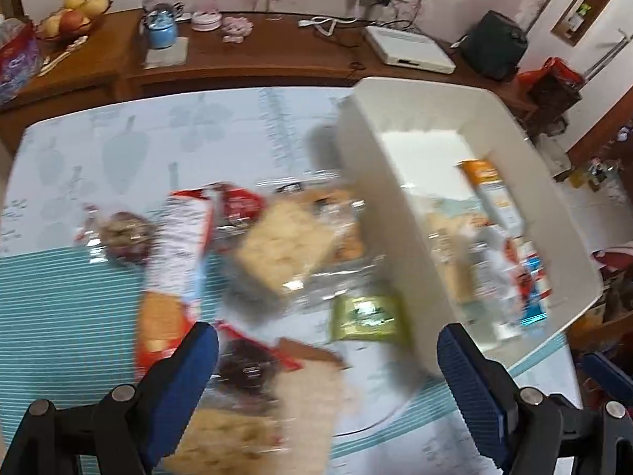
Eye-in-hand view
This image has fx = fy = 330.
Scanning the image right to left, which of the blue kettle or the green packet at 369,317 would the arm reach last?
the blue kettle
If a laser dot intended for the dark cookie pack at 246,365 fell on the green packet at 369,317, would the dot be off to the right or left of where it should be?
right
Seen from the camera, which direction should I sweep my arm to get from the tan pack at 310,424 over to the blue kettle: right or left?
left
For the blue kettle and the dark cookie pack at 246,365 to be equally far from the camera by moving only the blue kettle, should the blue kettle go away from the camera or toward the camera?
toward the camera
If this photo were placed immediately to the left of another photo, would the long red cracker pack at 177,264 be closer to the join than to this photo's outer edge?
no
Would a person facing the camera need to reach to their right to get the long red cracker pack at 177,264?
yes
